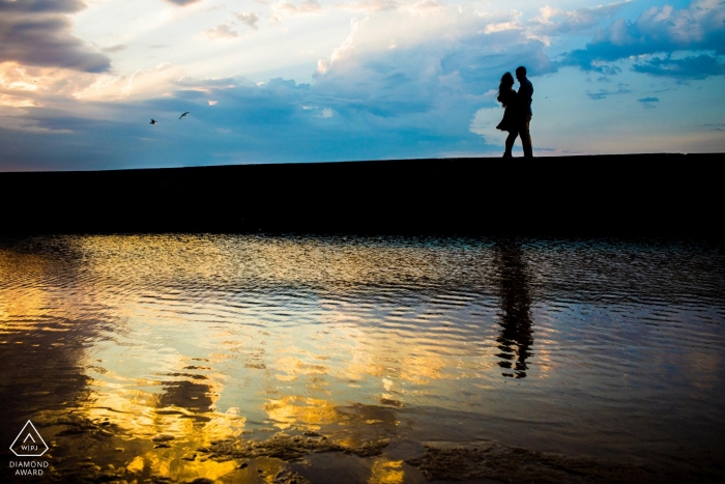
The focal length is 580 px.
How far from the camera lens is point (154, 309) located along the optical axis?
3.52m

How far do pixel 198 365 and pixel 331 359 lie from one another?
1.80 feet

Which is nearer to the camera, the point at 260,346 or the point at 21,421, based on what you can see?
the point at 21,421

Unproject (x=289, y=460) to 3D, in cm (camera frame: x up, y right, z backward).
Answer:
(-58, -19, -155)

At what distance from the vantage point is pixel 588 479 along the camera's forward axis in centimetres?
143

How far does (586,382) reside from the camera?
211cm

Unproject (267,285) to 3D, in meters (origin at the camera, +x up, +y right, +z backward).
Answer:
(-0.32, -0.69, -4.26)

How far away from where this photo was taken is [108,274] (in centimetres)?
497

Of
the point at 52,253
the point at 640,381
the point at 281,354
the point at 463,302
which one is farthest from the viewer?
the point at 52,253

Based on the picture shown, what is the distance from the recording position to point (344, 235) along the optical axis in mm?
7730

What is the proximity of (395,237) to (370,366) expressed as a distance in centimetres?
507

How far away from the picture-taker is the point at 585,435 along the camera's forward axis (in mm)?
1669

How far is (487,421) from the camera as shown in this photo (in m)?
1.78

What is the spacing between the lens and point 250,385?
84.0 inches

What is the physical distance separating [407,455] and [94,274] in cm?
419

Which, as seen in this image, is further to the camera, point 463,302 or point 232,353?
point 463,302

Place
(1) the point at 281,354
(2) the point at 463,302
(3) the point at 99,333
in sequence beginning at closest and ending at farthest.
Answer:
1. (1) the point at 281,354
2. (3) the point at 99,333
3. (2) the point at 463,302

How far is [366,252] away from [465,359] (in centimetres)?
366

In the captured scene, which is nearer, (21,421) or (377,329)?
(21,421)

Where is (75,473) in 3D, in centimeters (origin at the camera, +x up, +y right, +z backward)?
(-60, -75, -151)

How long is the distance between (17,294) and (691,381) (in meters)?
4.14

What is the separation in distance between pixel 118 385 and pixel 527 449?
1478 mm

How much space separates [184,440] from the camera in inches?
66.2
